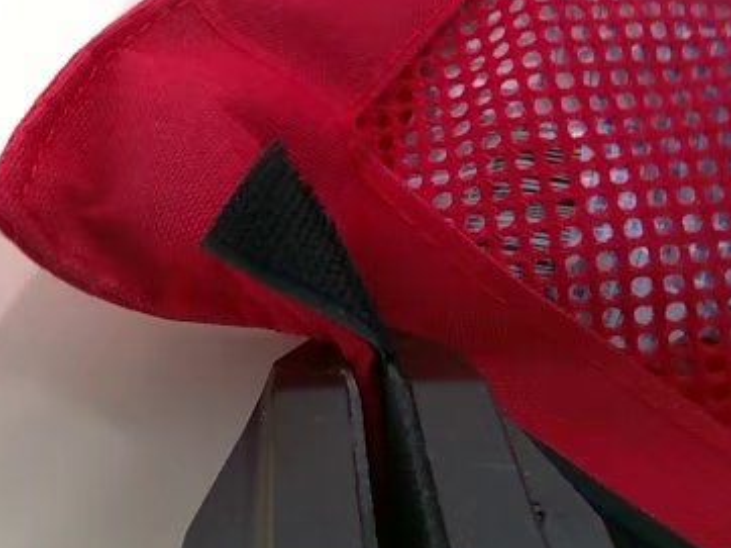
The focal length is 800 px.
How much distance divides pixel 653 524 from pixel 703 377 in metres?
0.025

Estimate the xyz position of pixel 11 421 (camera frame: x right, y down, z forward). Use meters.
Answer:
(-0.045, 0.019, 0.096)

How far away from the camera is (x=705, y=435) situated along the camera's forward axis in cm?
10.8

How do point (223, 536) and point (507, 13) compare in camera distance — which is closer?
point (223, 536)

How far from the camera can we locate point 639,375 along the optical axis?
0.107m

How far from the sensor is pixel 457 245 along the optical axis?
0.356 ft

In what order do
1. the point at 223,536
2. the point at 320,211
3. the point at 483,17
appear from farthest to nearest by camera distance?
the point at 483,17, the point at 320,211, the point at 223,536

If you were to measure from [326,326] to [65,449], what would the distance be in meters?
0.040

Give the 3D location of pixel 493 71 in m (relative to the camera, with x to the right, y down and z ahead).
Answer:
(0.018, -0.029, 0.118)

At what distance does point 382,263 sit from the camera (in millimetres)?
103

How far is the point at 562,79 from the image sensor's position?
12.2cm

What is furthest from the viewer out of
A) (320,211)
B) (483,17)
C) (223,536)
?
(483,17)

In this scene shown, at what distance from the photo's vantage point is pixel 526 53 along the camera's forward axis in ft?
0.396

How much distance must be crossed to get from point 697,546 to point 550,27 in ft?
0.249

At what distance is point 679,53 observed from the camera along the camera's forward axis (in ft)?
0.444

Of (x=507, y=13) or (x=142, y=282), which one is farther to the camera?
(x=507, y=13)

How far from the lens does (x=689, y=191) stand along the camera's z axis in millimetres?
124

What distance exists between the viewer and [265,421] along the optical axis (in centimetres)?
7.0

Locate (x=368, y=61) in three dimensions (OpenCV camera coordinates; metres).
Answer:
(0.000, -0.030, 0.112)

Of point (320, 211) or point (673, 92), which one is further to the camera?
point (673, 92)

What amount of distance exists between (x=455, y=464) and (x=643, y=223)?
0.063 metres
